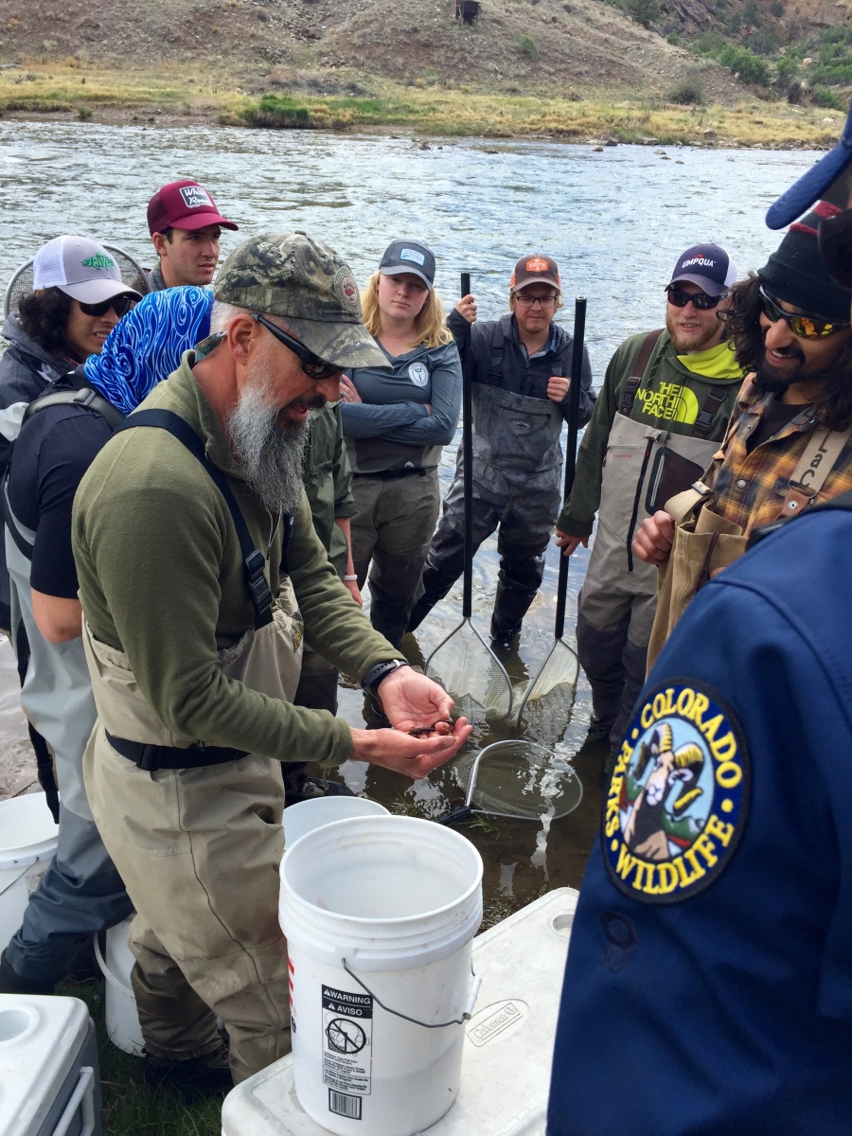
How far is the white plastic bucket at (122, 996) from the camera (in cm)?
266.8
